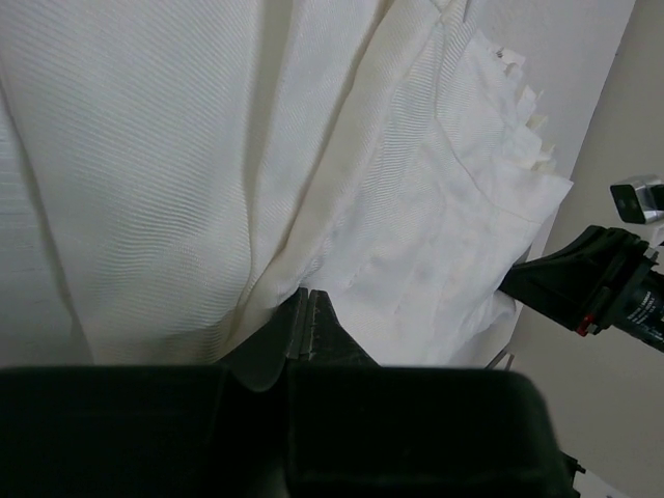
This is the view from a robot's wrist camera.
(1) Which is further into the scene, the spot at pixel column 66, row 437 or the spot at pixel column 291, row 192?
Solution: Checking the spot at pixel column 66, row 437 against the spot at pixel column 291, row 192, the farther from the camera turns out to be the spot at pixel column 291, row 192.
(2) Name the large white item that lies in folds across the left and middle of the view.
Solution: A piece of white cloth
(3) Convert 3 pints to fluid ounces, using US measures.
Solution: Three US pints equal 48 US fluid ounces.
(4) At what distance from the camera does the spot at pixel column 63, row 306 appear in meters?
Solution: From where the picture was taken, the spot at pixel column 63, row 306 is about 0.084m away.
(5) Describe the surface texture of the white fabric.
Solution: The white fabric has a fine ribbed weave with thin parallel lines.
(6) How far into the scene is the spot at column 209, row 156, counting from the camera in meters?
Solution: Looking through the camera, the spot at column 209, row 156 is about 0.098m away.
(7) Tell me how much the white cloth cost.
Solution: The photo doesn't show what the cloth cost, so I can't tell.
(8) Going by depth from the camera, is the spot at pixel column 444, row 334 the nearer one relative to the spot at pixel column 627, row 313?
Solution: yes
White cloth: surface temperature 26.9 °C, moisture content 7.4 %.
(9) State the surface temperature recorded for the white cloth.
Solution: The recorded surface temperature of the white cloth is 26.9 °C.
